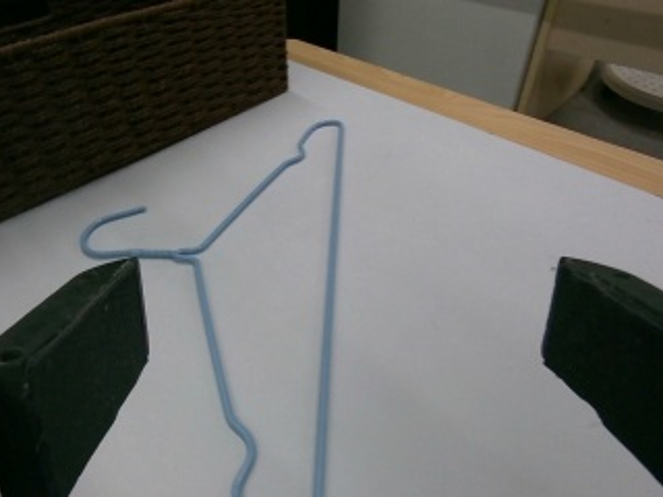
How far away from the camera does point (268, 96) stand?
497 millimetres

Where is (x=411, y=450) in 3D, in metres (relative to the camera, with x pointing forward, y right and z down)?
(0.224, 0.039, 0.100)

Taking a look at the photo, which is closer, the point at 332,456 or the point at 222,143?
the point at 332,456

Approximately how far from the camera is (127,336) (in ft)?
0.27

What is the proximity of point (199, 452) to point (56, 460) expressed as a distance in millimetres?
178

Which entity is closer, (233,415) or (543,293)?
(233,415)

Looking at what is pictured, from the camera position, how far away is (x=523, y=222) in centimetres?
34.7

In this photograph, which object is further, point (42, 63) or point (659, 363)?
point (42, 63)

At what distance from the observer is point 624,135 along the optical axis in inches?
60.17

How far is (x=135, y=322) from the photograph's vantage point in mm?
86

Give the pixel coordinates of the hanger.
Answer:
(193,253)

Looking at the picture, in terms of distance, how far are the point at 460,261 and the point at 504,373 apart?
0.09m

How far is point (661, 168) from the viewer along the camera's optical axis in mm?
423

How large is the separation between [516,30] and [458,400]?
1383mm

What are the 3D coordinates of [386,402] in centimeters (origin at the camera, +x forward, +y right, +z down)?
(24.3, 2.9, 8.2)

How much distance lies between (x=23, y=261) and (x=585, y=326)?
1.200 feet

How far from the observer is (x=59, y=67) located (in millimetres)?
331

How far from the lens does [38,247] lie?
13.17 inches
